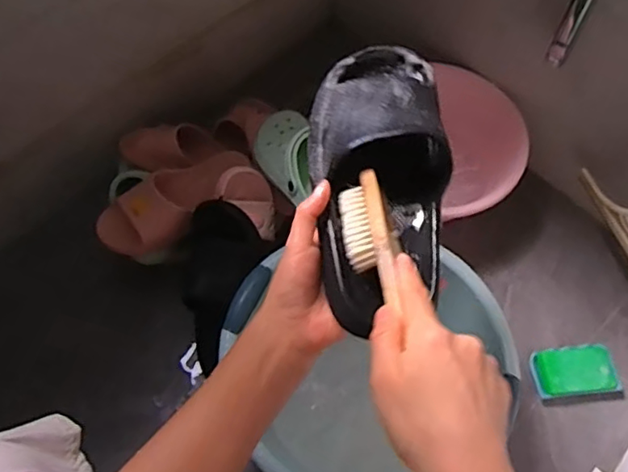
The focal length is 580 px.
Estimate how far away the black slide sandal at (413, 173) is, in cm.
47.7
